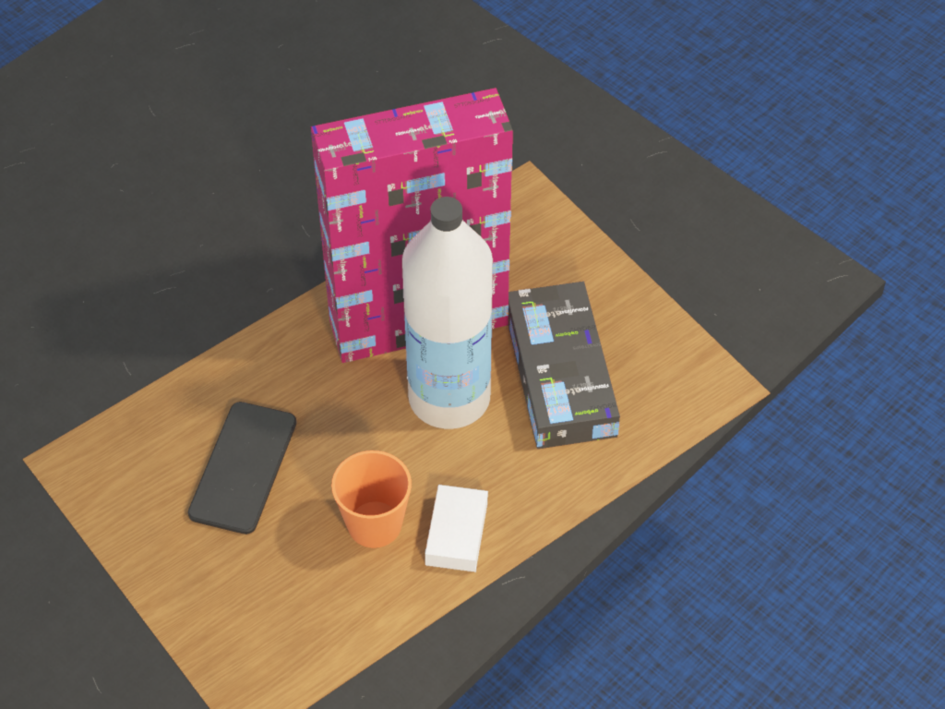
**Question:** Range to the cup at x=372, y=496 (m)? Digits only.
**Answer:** 2.03

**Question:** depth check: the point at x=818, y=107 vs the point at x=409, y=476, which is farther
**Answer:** point at x=818, y=107

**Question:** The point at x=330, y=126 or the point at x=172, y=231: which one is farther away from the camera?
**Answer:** point at x=172, y=231

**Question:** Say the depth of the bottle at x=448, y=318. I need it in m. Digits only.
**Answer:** 1.94

